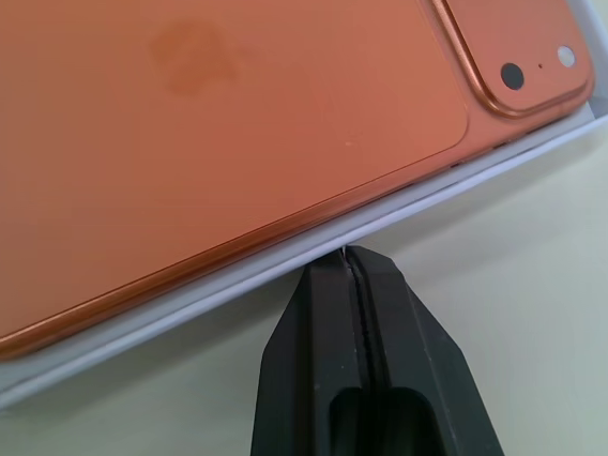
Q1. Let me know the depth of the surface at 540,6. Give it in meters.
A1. About 0.106 metres.

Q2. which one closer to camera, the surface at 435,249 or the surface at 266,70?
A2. The surface at 266,70.

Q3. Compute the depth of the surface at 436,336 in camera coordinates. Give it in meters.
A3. About 0.066 metres.

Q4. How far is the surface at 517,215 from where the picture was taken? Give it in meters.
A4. About 0.122 metres.

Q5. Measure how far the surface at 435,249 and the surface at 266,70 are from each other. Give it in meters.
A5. About 0.062 metres.

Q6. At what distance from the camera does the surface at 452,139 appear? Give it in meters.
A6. About 0.094 metres.

